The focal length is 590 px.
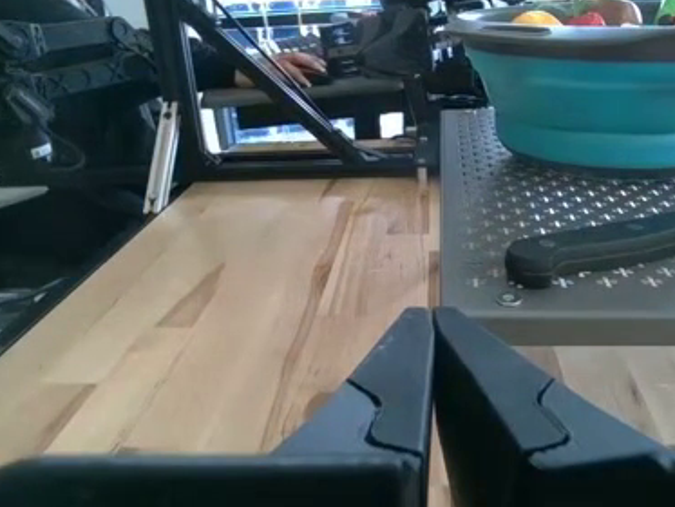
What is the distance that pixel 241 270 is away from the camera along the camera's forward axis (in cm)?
54.5

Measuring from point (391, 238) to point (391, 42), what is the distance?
18.7 cm

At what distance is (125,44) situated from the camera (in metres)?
0.912

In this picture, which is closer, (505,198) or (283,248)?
(505,198)

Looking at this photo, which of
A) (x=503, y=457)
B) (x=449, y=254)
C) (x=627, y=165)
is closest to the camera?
(x=503, y=457)

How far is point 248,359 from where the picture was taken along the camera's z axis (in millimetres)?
417

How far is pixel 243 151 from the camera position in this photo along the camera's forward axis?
844 millimetres

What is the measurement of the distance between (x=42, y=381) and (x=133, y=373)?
0.061m

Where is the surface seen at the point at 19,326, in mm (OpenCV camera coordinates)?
(-247, 57, 478)

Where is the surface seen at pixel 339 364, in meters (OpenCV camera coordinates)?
(0.002, 0.075, 0.403)

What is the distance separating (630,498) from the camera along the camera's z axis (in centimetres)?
3.9

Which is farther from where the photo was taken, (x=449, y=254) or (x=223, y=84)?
(x=223, y=84)

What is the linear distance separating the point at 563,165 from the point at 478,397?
25.5 centimetres

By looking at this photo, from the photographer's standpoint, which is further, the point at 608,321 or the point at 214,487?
the point at 608,321

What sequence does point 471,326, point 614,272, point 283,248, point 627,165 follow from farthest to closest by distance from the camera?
point 283,248
point 627,165
point 614,272
point 471,326

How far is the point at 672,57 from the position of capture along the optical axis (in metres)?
0.230

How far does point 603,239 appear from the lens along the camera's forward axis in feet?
0.681

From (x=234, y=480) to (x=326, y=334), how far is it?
0.404 metres

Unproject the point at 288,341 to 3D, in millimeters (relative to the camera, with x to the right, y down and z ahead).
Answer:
(-34, 63, 434)

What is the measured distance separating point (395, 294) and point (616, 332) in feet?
0.973

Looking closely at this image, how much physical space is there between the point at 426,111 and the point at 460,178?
1.682ft

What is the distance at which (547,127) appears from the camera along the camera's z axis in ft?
0.951

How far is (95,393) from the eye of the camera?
1.303 feet
